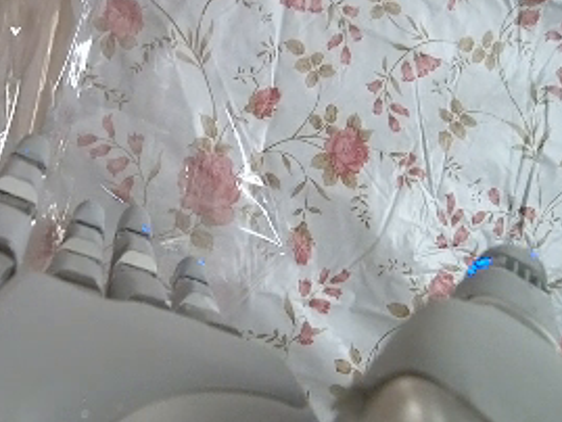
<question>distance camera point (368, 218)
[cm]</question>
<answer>61.4 centimetres</answer>
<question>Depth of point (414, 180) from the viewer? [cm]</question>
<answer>64.0 centimetres</answer>
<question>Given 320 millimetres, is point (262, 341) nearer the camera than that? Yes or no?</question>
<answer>no</answer>
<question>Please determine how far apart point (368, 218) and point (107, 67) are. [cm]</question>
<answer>36.3 centimetres</answer>
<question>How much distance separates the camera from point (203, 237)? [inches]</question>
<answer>21.7 inches</answer>
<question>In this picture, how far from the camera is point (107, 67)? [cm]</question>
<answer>51.2 centimetres</answer>
